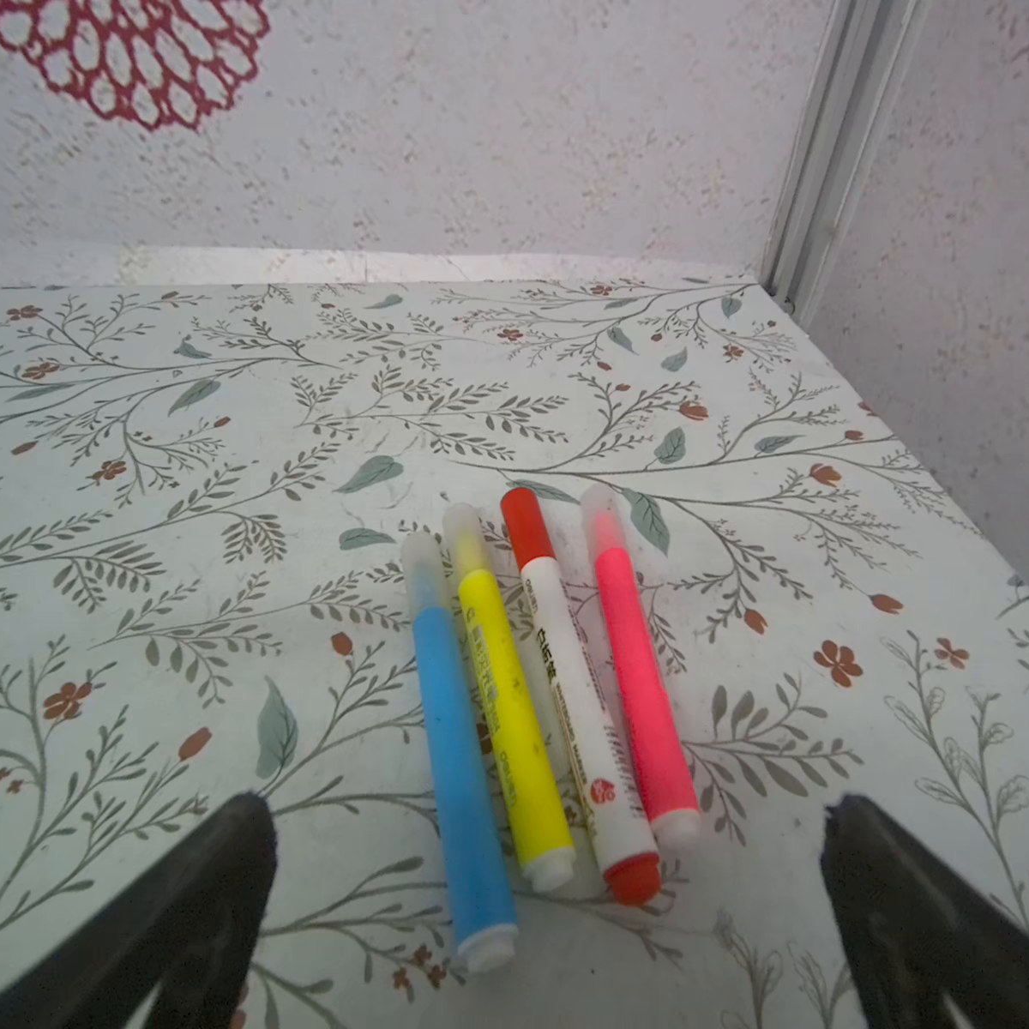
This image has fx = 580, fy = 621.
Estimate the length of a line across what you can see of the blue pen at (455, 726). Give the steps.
Real span ≈ 13.4 cm
Edges: (427, 535), (491, 969)
Apparent span = sqrt((491 - 427)^2 + (969 - 535)^2) = 439 px
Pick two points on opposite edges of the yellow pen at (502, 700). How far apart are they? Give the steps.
Real span ≈ 13.4 cm
Edges: (448, 508), (556, 889)
Apparent span = sqrt((556 - 448)^2 + (889 - 508)^2) = 396 px
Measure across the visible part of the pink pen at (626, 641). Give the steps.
Real span ≈ 13.3 cm
Edges: (586, 491), (681, 844)
Apparent span = sqrt((681 - 586)^2 + (844 - 491)^2) = 366 px
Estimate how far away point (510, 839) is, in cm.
16.5
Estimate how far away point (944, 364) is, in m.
0.353
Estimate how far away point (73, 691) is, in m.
0.188
